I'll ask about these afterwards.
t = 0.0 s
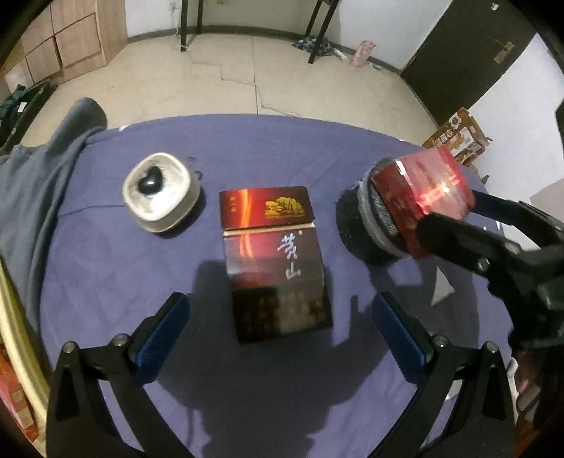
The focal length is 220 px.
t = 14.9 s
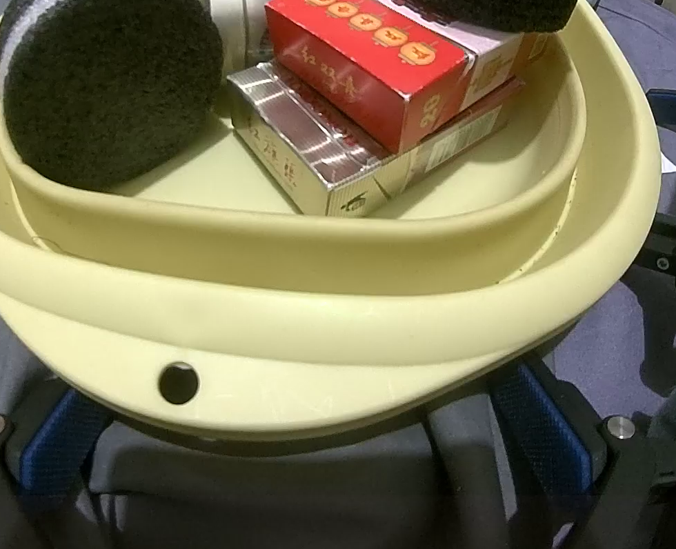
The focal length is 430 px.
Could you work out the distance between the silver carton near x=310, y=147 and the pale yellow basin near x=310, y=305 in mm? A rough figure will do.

About 58 millimeters.

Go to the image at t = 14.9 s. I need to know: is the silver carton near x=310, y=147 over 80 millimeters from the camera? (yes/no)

Yes.

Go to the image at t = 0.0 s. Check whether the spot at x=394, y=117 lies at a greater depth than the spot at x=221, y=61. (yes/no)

Yes.

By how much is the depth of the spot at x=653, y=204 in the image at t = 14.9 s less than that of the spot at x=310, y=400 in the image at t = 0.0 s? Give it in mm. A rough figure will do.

54 millimeters.

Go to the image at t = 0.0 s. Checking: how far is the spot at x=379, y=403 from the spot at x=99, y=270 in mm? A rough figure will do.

About 275 millimeters.

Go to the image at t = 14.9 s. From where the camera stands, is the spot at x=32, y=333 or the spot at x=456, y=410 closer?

The spot at x=32, y=333.

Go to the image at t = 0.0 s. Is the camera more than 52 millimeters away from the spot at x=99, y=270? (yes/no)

Yes.

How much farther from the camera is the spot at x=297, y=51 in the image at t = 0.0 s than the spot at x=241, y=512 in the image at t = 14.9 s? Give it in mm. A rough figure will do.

1042 millimeters.

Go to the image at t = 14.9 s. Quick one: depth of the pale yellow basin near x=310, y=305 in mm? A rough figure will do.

About 64 millimeters.

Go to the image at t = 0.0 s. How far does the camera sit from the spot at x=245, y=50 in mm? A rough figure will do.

About 1025 millimeters.

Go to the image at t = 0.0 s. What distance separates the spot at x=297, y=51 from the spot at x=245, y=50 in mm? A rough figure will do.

About 383 millimeters.

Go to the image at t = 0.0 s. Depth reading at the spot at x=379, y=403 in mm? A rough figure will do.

About 148 millimeters.

